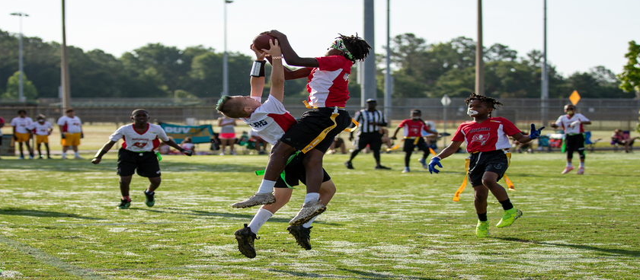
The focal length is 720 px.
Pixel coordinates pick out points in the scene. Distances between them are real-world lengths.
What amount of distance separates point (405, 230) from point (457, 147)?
117cm

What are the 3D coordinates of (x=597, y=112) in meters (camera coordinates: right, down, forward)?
(18.98, -1.90, 50.45)

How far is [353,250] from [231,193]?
638 cm

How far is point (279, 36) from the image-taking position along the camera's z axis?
6216 millimetres

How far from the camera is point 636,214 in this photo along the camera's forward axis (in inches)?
401

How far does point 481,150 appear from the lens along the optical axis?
27.9 ft

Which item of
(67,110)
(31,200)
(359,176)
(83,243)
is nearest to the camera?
(83,243)

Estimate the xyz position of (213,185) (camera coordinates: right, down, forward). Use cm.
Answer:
(-222, 95, 1501)

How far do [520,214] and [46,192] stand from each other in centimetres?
884

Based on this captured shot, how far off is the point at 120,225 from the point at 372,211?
3.60 m

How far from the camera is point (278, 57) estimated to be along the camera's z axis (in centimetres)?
618

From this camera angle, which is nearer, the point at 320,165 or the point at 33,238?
the point at 320,165

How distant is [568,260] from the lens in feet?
21.9

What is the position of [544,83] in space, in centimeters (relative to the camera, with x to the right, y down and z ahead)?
(1531, -388, 5023)

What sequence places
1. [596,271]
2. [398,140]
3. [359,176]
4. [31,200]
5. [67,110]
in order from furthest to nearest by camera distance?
1. [398,140]
2. [67,110]
3. [359,176]
4. [31,200]
5. [596,271]

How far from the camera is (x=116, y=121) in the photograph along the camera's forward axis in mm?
42901

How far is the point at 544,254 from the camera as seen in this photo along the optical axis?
6.98 metres

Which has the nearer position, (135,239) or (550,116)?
(135,239)

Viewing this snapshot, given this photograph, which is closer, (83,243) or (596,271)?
(596,271)

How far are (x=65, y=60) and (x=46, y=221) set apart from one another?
25.3 metres

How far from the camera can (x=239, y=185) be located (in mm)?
14952

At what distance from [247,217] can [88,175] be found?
9306mm

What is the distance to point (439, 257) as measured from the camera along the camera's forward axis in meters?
6.78
